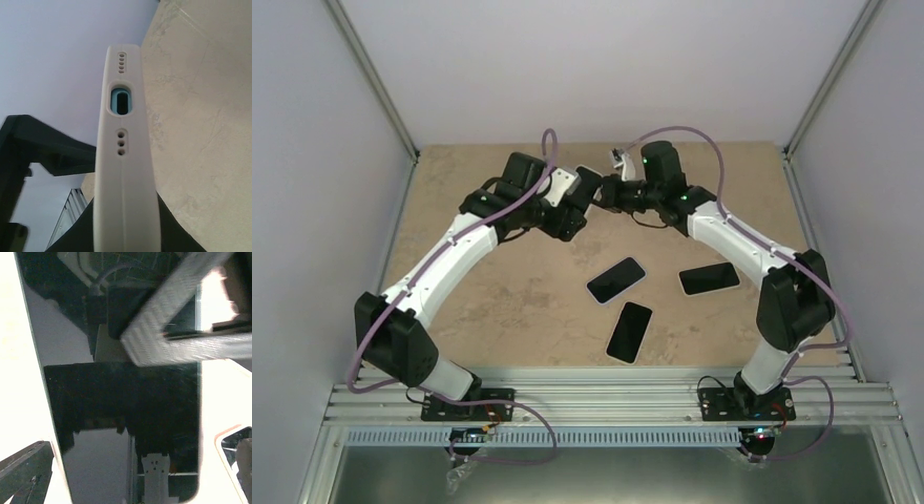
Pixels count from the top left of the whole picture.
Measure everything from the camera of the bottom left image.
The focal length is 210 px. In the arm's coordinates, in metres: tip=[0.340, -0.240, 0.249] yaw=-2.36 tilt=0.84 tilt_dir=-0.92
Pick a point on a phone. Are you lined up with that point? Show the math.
Phone: pixel (125, 409)
Going straight down, the gripper lands at: (142, 451)
Gap right in the image ≈ -0.009 m
Gap up in the image ≈ 0.018 m
Image right, in the arm's axes = (cos(yaw), sin(yaw)) = (cos(-2.36), sin(-2.36)) = (-0.710, -0.704)
Image up, in the arm's axes = (-sin(yaw), cos(yaw)) = (0.704, -0.710)
Move = gap right × image right + gap up × image up = -0.009 × (-0.710, -0.704) + 0.018 × (0.704, -0.710) = (0.019, -0.006) m
Goal = tip + move = (0.340, -0.240) + (0.019, -0.006) = (0.359, -0.246) m
Length of the move = √(0.019² + (-0.006)²) = 0.01992 m
Lined up (within 0.02 m)? 0.01992 < 0.02, so yes
